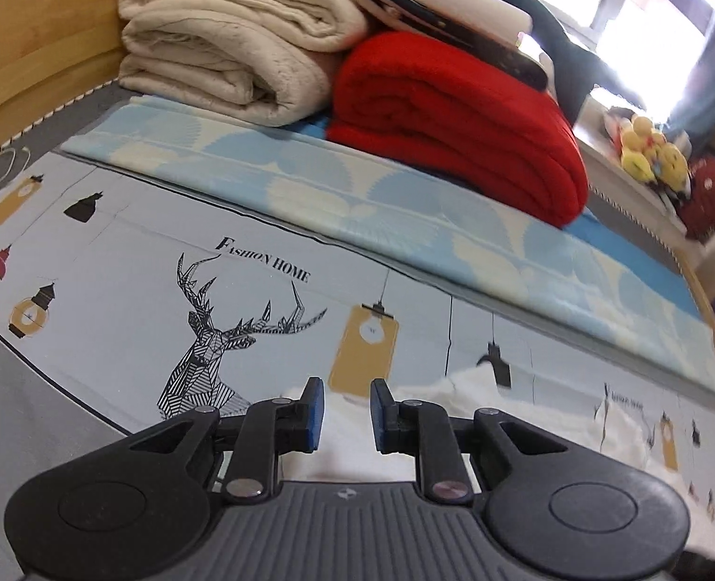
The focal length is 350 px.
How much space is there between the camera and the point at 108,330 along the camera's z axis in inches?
11.84

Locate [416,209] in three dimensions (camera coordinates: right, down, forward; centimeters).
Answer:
(9.8, -13.6, 56.9)

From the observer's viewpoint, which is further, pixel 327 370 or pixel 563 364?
pixel 563 364

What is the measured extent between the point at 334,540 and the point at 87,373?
0.348 metres

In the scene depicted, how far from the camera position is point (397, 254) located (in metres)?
0.482

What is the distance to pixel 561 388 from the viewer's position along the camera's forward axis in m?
0.423

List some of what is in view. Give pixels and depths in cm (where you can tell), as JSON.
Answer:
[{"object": "pale blue patterned cover", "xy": [406, 208], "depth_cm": 56.4}, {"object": "bright window", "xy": [651, 30]}, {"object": "folded red blanket", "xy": [454, 119], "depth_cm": 55.7}, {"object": "white garment", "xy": [454, 410]}, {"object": "line-drawn stag", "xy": [218, 349], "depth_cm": 33.0}, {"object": "printed sheet", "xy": [124, 293], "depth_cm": 33.3}]

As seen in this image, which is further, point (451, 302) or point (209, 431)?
point (451, 302)

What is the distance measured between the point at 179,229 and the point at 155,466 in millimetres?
417

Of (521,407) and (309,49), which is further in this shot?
(309,49)

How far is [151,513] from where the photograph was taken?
4.5 centimetres

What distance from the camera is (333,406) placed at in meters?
0.329

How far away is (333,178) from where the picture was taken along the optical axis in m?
0.567

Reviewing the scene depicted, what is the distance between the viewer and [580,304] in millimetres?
540

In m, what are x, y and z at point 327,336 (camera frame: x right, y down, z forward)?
(-0.032, 0.050, 0.377)

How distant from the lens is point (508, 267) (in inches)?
21.19

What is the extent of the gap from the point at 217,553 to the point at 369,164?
2.118ft

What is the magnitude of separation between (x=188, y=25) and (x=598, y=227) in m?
1.096
